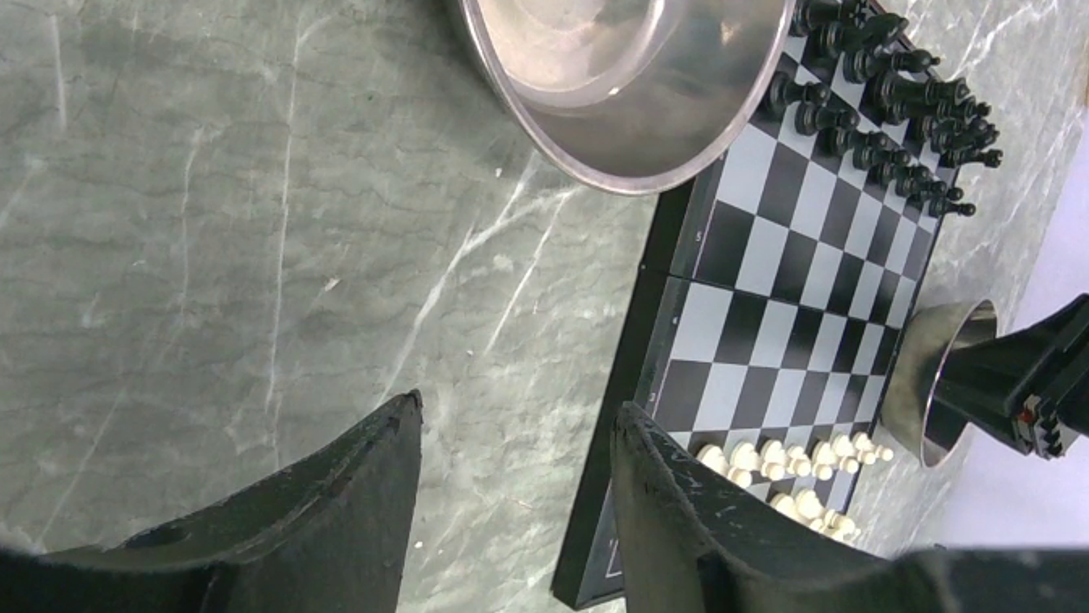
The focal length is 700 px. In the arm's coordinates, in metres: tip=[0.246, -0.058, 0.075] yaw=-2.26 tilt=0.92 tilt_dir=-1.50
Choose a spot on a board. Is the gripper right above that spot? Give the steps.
Board: at (785, 259)
Spot straight below the gripper: (356, 336)
Offset right in the image ~ 0.206 m
Offset up in the image ~ -0.004 m
Image right, in the arm's axes = (cos(yaw), sin(yaw)) = (cos(-2.26), sin(-2.26)) = (-0.636, -0.772)
Image up, in the arm's axes = (-sin(yaw), cos(yaw)) = (0.772, -0.636)
Move = offset right * image right + offset up * image up = 0.206 * (-0.636, -0.772) + (-0.004) * (0.772, -0.636) = (-0.134, -0.156) m
New position = tip + move = (0.246, -0.058) + (-0.134, -0.156) = (0.112, -0.214) m
Distance to move = sqrt((-0.134)**2 + (-0.156)**2) = 0.206 m
Lined up (within 0.02 m)? 0.206 >= 0.02, so no
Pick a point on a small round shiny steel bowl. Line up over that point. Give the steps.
Small round shiny steel bowl: at (623, 26)
Spot straight below the gripper: (356, 336)
Offset right in the image ~ 0.100 m
Offset up in the image ~ 0.088 m
Image right, in the arm's axes = (cos(yaw), sin(yaw)) = (cos(-2.26), sin(-2.26)) = (-0.636, -0.772)
Image up, in the arm's axes = (-sin(yaw), cos(yaw)) = (0.772, -0.636)
Move = offset right * image right + offset up * image up = 0.100 * (-0.636, -0.772) + 0.088 * (0.772, -0.636) = (0.004, -0.133) m
New position = tip + move = (0.246, -0.058) + (0.004, -0.133) = (0.250, -0.191) m
Distance to move = sqrt(0.004**2 + (-0.133)**2) = 0.133 m
Lined up before moving (within 0.02 m)? 0.133 >= 0.02, so no
